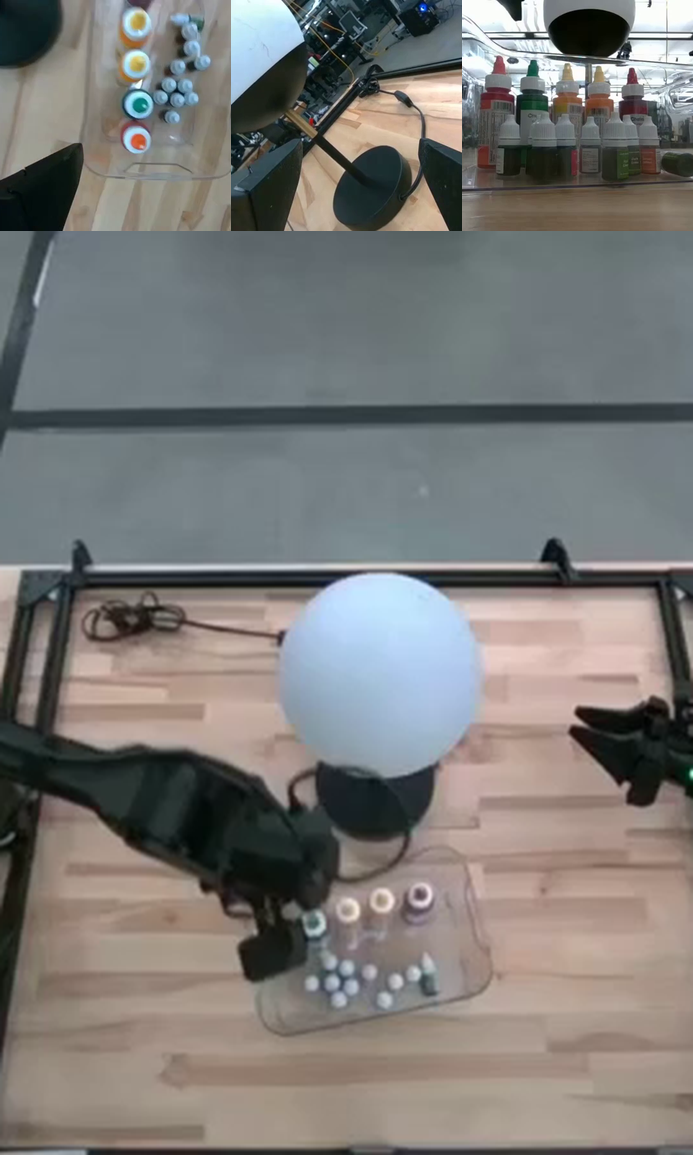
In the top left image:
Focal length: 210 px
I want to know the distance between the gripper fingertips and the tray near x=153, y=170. Looks like 0.221 meters.
